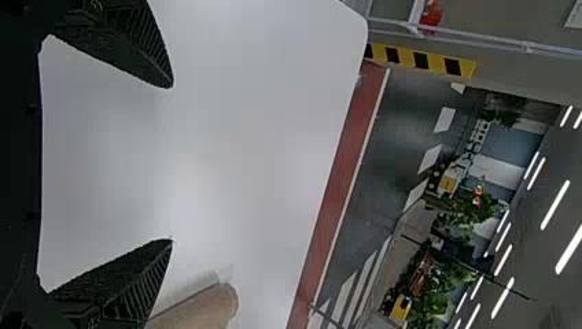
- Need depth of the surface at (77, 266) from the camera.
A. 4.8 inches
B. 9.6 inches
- B.
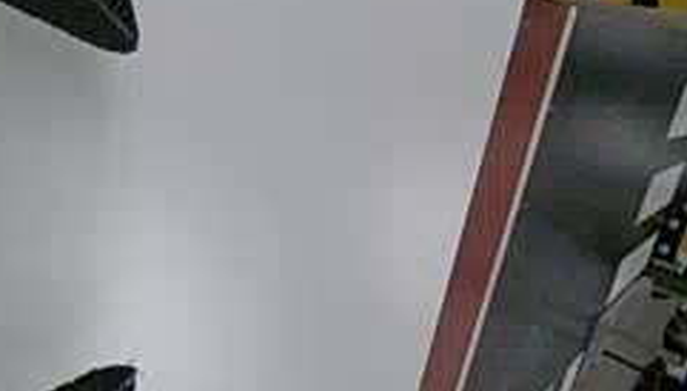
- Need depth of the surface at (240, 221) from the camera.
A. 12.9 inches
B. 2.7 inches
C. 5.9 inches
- A.
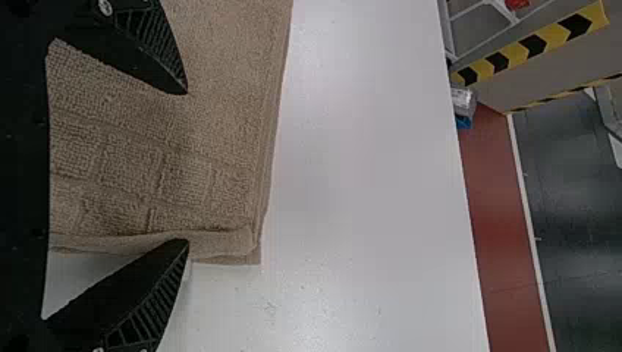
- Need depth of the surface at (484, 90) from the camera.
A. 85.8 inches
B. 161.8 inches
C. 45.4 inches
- A.
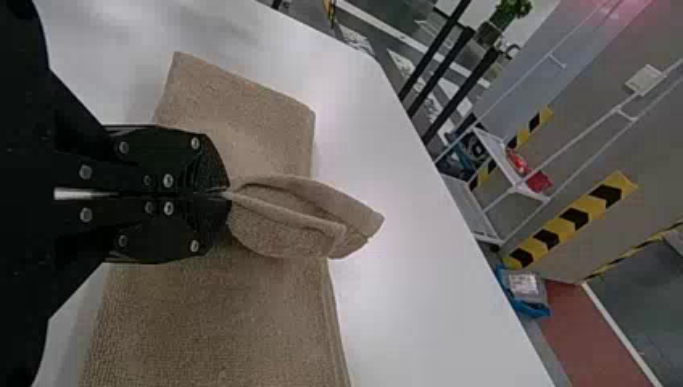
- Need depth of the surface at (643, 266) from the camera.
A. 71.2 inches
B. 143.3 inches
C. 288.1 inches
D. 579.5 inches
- B.
